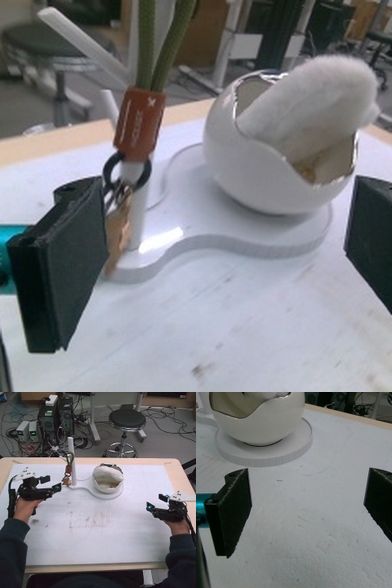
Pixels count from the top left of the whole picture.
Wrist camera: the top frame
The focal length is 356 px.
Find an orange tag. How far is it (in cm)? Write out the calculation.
Location: (141, 123)
Opposite edges: (131, 160), (146, 89)
Size in pixels = sqrt((146 - 131)**2 + (160 - 89)**2) = 73 px
True size ~ 3.9 cm
Depth = focal length * true size / size in pixels = 356 * 3.9 / 73 = 19.0 cm
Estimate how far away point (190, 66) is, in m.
2.624
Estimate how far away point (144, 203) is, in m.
0.238
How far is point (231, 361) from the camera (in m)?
0.217
